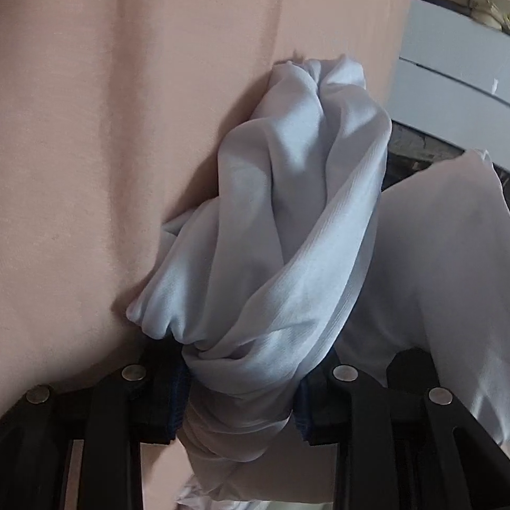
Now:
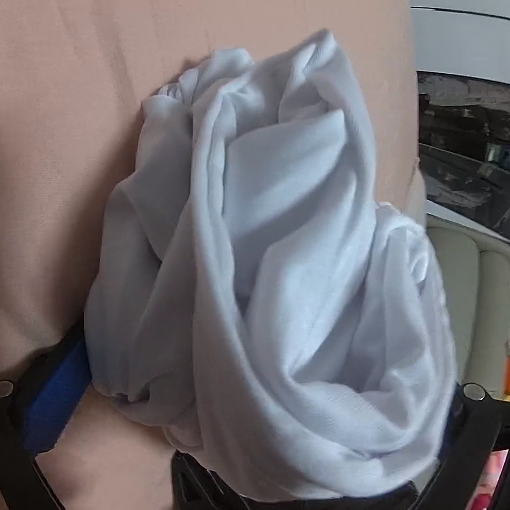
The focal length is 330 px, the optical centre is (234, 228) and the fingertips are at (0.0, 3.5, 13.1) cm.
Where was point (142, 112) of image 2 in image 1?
[273, 74]
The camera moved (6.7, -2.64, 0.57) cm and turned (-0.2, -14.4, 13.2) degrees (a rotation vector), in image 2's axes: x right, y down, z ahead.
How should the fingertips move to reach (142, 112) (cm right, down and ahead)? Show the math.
Same point in image 1: (273, 74)
Lens distortion: noticeable, but triangulation still works here
Corrected for the turn = (273, 74) rotated by (0.2, 14.4, -13.2) degrees = (321, 50)
Shift in x = 321 - 142 = 179 px
Pixels from centre = 321 - 234 = 87 px
Depth = (focal length * move right - pixels from centre * move ahead) / shift = (330 * 6.7 - 87 * 0.57) / 179 = (2211 - 49.59) / 179 = 2161.41 / 179 = 12.1 cm
Right of the camera ≈ -3.7 cm
Down from the camera ≈ -4.6 cm
From the fingertips = (right, down, depth) - fingertips = (-3.7, -4.6, 12.1) - (0.0, 3.5, 13.1) = (-3.7, -8.1, -1.0) cm
Is that point where the fingertips would close? no
